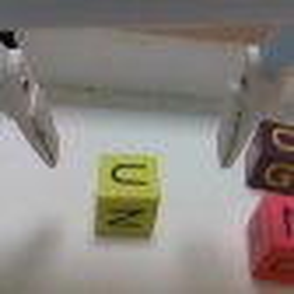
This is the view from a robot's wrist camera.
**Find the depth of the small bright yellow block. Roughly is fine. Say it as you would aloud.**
Eight inches.

